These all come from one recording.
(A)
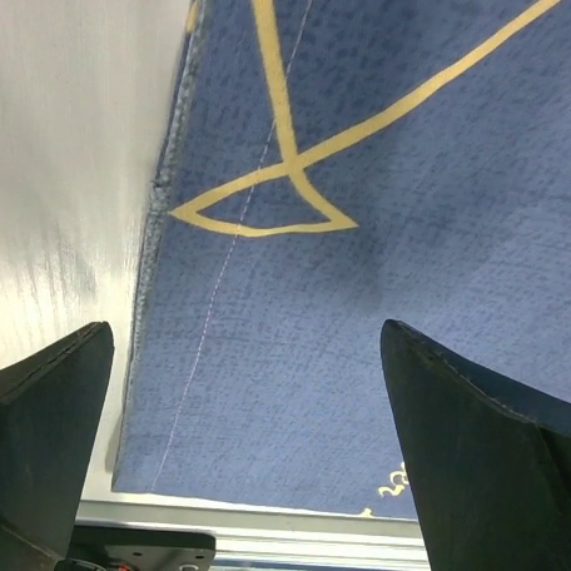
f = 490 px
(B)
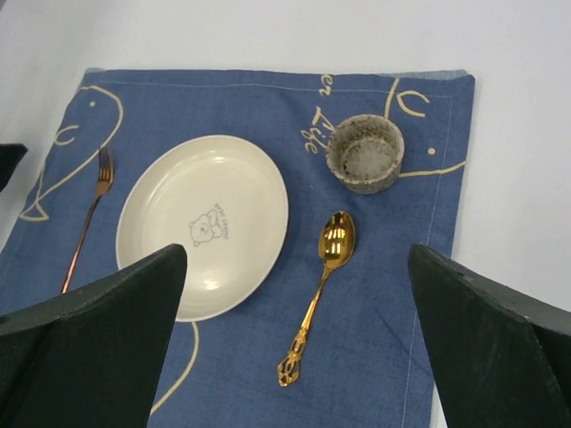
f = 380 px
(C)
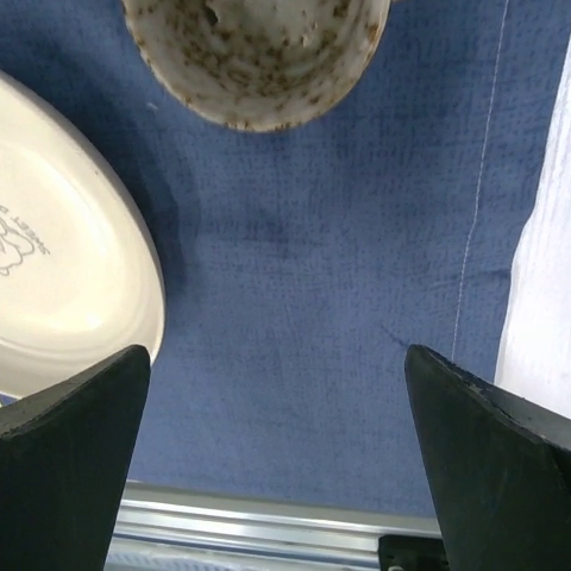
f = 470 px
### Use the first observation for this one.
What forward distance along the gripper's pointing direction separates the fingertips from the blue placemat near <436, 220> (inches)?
0.6 inches.

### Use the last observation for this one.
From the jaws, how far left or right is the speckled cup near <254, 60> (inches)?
Left by 0.3 inches.

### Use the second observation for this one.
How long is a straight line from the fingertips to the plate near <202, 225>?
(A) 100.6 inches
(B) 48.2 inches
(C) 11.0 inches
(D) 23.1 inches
C

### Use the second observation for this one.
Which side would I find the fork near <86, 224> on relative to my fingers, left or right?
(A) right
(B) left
B

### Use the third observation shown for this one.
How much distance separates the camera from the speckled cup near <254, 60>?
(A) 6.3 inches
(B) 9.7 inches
A

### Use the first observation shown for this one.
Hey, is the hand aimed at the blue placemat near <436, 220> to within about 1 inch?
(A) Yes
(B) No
B

